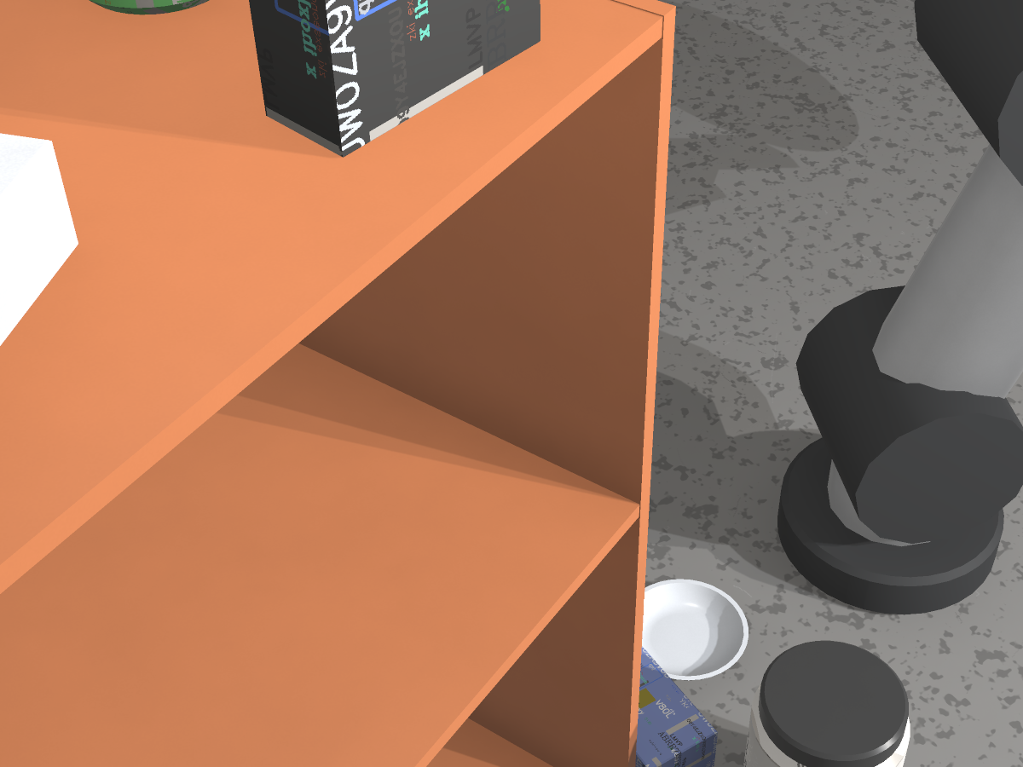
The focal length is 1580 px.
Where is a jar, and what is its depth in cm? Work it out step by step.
Position in the image: (829, 710)
Edge pixels: (752, 703), (908, 703)
Size in the image = 908 − 752 = 156 px
True size ≈ 8.0 cm
Distance = focal length × true size ÷ size in the image = 1580 × 8.0 ÷ 156 = 81.0 cm
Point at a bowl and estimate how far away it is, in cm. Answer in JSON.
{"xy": [692, 629], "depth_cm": 98.1}
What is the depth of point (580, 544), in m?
0.700
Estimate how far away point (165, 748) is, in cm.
62.6
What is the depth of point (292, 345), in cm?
43.7
